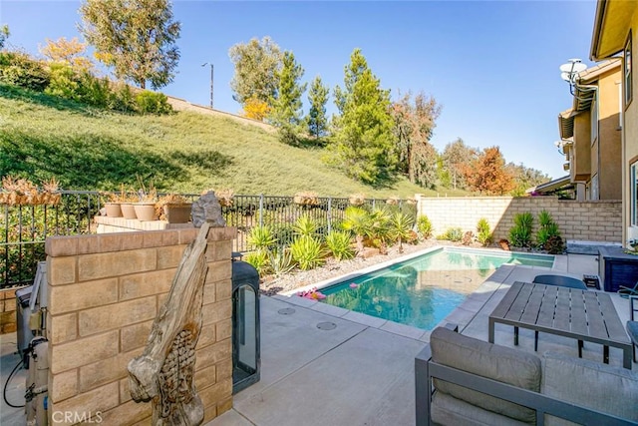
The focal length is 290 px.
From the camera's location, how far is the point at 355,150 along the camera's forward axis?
66.6 feet

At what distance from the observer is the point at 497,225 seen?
40.5 ft

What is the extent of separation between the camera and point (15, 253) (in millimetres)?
4371

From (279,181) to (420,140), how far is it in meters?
15.9

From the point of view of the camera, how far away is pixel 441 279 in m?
7.79

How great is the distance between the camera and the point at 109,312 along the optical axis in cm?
164

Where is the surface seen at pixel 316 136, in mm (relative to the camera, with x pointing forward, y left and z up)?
(26984, 232, 7139)

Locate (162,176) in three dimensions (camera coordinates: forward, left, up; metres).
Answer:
(10.80, 5.81, 1.37)

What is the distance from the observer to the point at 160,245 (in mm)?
1881

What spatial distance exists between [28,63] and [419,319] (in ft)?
62.6

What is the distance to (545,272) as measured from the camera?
21.7 ft

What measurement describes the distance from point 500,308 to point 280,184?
11.8m

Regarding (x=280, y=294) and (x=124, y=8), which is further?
(x=124, y=8)

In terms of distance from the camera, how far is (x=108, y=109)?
1491 cm

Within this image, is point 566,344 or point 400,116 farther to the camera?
point 400,116

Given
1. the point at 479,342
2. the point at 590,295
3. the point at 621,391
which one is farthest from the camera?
the point at 590,295

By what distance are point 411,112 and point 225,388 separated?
26360 mm

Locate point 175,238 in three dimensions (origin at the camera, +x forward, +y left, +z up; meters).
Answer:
(1.96, 0.97, -0.18)

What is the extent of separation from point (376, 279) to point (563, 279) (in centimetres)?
433

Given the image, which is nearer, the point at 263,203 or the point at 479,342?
the point at 479,342

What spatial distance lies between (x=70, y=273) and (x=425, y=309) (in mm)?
5684

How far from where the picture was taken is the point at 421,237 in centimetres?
1359

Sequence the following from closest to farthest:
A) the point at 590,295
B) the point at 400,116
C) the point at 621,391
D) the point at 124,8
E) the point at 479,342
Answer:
the point at 621,391 < the point at 479,342 < the point at 590,295 < the point at 124,8 < the point at 400,116
